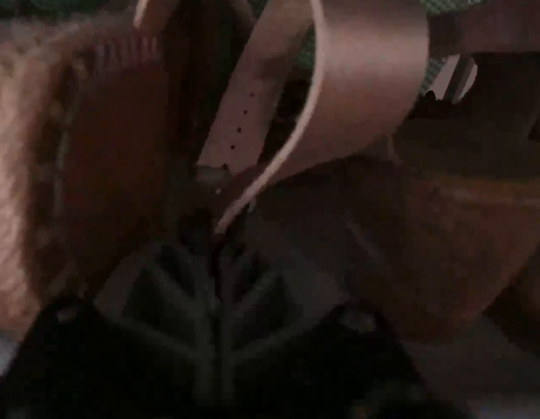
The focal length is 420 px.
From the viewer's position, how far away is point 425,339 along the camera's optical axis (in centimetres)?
14.6

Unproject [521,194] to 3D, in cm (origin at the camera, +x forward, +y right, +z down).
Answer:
(10.6, 6.3, -0.2)

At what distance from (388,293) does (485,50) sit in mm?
82

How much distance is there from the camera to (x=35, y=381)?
0.215ft

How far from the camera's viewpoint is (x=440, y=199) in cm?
11.4

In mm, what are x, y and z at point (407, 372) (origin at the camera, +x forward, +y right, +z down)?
(73, 23, 27)

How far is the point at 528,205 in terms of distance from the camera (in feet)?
0.351

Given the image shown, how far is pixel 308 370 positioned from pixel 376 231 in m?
0.076

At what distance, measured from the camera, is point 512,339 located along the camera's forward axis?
0.159m

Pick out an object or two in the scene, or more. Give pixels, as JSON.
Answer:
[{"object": "pale-gold ankle strap", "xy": [349, 34]}]

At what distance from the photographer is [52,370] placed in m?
0.067

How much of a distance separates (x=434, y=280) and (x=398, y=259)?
0.47 inches

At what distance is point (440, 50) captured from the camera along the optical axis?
4.51 inches

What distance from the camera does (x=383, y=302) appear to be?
15.0 centimetres

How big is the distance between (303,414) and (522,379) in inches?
4.09
